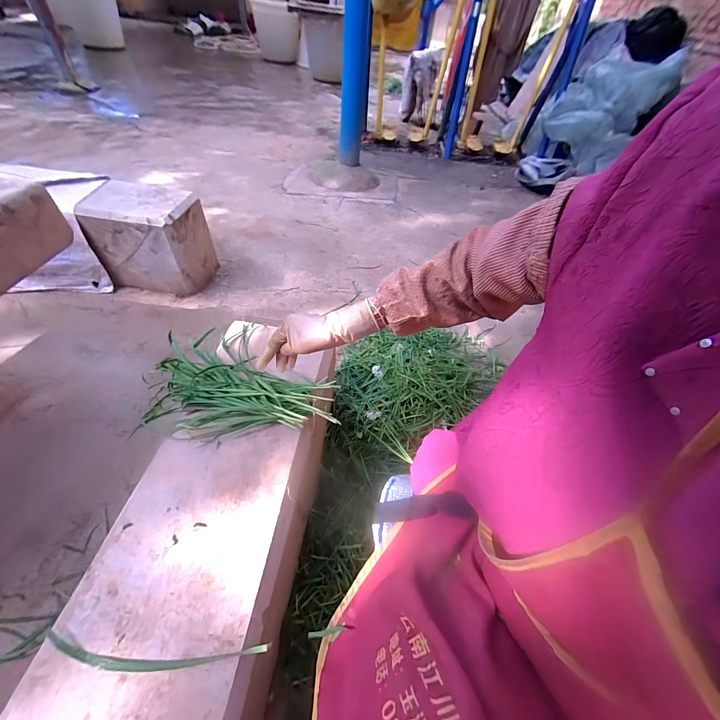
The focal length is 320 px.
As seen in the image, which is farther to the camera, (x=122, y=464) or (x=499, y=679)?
(x=122, y=464)

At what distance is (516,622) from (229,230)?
1.91 meters

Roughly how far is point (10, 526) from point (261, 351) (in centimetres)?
64.7

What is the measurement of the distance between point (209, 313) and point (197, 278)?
18.0cm

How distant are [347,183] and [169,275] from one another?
5.230 ft

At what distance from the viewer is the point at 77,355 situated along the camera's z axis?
1032 mm

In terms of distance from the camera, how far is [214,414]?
0.58 meters

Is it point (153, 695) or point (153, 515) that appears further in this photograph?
point (153, 515)

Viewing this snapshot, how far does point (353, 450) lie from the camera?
0.81 meters

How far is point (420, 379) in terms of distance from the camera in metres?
0.87

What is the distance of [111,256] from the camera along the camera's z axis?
3.918 ft

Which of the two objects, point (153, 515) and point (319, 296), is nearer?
point (153, 515)

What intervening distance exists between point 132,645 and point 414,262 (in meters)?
1.60

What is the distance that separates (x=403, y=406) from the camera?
0.84 m

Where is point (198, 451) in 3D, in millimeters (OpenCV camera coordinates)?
(-271, 155, 535)

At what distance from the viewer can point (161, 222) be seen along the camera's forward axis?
1.07 metres

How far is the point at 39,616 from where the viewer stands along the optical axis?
0.60 meters

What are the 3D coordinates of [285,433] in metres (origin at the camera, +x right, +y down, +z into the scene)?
(-0.132, 0.131, 0.564)

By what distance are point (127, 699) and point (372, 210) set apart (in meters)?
2.21

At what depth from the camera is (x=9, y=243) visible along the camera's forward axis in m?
0.59

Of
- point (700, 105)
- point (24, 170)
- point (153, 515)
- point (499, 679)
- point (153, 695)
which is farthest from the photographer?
point (24, 170)

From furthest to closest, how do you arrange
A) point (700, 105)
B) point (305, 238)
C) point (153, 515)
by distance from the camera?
point (305, 238), point (153, 515), point (700, 105)

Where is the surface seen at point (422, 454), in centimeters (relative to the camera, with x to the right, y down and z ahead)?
(9.4, 14.2, 48.0)
